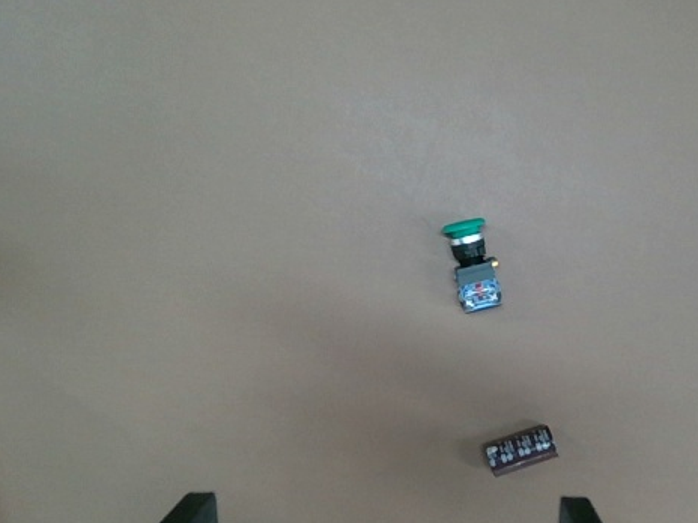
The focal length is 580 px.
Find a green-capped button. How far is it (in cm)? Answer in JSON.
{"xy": [470, 260], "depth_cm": 50.6}
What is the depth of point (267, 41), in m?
0.512
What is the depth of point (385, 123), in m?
0.518
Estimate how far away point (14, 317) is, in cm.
54.3
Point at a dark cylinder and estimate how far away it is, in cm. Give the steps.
Pixel: (521, 448)
Edges: (486, 460), (552, 439)
Span in pixels = √((552 - 486)² + (460 - 439)²) = 69 px
True span ≈ 6.2 cm
Depth = focal length × true span / span in pixels = 580 × 6.2 / 69 = 52.1 cm
